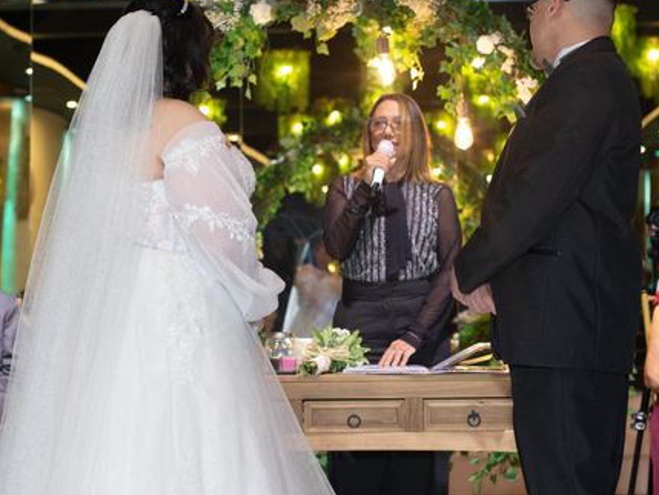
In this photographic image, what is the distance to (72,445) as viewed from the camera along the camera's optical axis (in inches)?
124

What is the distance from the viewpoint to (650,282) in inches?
298

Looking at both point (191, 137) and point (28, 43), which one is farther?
point (28, 43)

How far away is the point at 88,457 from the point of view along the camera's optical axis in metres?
3.13

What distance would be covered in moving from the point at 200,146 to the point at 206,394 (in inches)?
23.4

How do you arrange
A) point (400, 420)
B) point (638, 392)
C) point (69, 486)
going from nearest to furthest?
point (69, 486) → point (400, 420) → point (638, 392)

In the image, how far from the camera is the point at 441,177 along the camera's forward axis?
717 centimetres

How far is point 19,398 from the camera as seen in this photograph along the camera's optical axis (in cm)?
322

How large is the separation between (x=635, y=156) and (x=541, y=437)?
76 cm

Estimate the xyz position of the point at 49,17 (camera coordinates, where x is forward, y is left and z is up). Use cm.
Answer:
(764, 159, 130)

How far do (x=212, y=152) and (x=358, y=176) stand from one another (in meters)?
1.68

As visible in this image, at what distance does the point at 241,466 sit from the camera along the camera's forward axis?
3227 mm

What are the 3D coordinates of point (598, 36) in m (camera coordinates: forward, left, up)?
(3.55, -0.71, 0.55)

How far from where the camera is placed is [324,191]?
7.22 metres

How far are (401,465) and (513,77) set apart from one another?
1592 millimetres

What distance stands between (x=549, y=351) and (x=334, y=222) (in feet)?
4.80

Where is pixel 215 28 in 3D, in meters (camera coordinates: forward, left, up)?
(5.16, 0.44, 0.84)

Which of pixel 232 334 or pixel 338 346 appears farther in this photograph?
pixel 338 346

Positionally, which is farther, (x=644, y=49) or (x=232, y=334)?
(x=644, y=49)

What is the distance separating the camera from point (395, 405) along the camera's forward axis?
13.9 ft

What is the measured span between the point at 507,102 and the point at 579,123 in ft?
6.44

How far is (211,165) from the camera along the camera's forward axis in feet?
10.7

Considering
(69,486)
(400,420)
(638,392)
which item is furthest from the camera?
(638,392)
